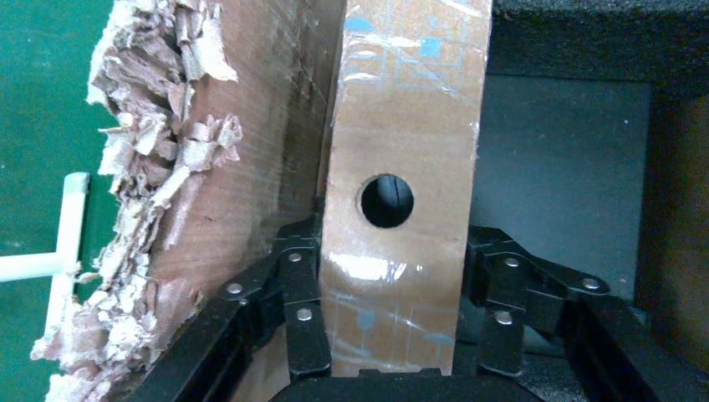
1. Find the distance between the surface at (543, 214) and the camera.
Approximately 32.3 cm.
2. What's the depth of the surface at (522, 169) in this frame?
Approximately 32.5 cm.
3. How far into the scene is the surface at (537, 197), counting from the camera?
Approximately 32.3 cm.
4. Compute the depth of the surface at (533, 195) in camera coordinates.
Approximately 32.4 cm.
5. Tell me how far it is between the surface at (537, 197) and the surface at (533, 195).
Approximately 0.3 cm.
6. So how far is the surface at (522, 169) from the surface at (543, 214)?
Approximately 4.4 cm.
